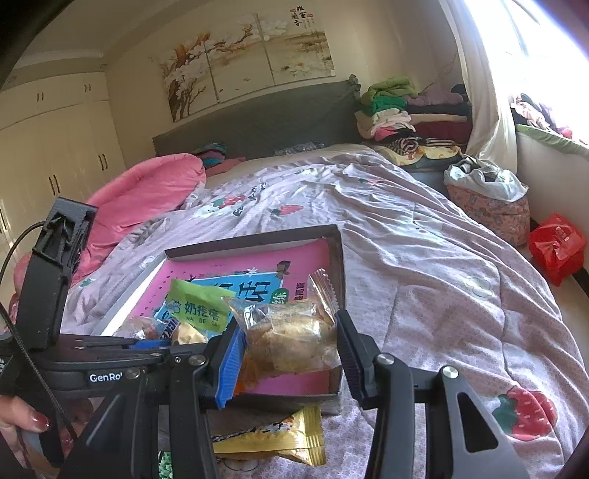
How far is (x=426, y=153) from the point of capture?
1.170m

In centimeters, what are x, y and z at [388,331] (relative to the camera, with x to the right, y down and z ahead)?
(8.3, 6.4, 17.5)

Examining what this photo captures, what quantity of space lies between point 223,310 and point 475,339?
0.221 meters

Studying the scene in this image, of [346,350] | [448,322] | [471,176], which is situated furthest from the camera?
[471,176]

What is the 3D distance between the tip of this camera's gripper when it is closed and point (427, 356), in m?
0.118

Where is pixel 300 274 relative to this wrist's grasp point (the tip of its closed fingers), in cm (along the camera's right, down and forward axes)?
(0.8, -1.7, 13.5)

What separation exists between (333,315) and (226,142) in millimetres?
2243

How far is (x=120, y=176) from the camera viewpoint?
2.381 feet

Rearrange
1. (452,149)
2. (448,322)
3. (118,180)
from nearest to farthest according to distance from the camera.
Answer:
1. (448,322)
2. (118,180)
3. (452,149)

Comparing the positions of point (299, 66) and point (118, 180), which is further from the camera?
point (299, 66)

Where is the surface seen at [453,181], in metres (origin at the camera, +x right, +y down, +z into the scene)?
(0.912, -0.428, 0.986)

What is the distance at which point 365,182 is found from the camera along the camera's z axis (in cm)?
54.3

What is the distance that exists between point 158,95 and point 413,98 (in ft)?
8.592

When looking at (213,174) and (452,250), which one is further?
(213,174)

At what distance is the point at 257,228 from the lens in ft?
1.444

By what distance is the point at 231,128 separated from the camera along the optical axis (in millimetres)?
1865

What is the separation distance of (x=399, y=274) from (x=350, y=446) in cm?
17.2

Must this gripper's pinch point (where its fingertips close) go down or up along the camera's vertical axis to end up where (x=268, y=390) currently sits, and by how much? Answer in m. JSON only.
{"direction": "down", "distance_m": 0.061}

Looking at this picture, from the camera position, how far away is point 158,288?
1.002 ft

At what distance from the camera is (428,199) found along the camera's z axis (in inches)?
14.13

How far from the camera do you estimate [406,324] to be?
6.87 inches

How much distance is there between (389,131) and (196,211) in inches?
53.18

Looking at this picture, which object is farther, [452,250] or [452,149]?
[452,149]

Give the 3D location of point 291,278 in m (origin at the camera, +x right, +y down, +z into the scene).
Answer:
(-0.001, 0.024, 0.263)

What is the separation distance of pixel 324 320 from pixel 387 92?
5.886 ft

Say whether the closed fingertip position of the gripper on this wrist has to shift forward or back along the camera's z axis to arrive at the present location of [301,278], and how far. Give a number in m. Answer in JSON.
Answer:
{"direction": "forward", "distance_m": 0.128}

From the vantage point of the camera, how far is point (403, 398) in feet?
0.175
